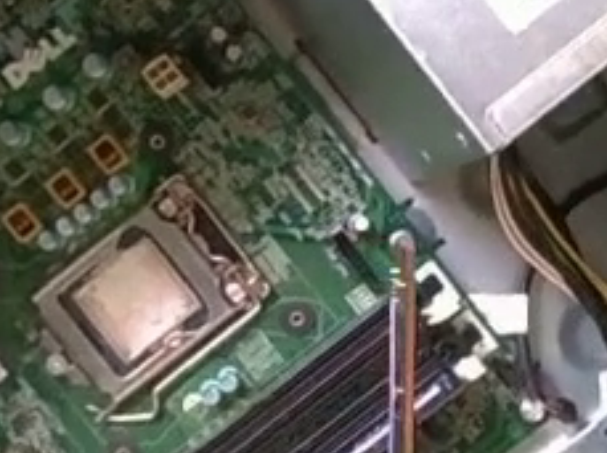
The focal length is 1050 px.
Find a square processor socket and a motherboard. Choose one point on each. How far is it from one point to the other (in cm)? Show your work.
Square processor socket: at (152, 295), depth ≈ 34.8 cm
Motherboard: at (11, 348), depth ≈ 35.3 cm
Difference in the image plane ≈ 5.2 cm
Depth difference = 35.3 - 34.8 = 0.5 cm
Distance = sqrt(difference in the image plane^2 + depth difference^2) = sqrt(5.2^2 + 0.5^2) = 5.2 cm
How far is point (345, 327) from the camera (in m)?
0.35
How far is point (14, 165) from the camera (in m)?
0.35
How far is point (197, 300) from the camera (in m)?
0.35
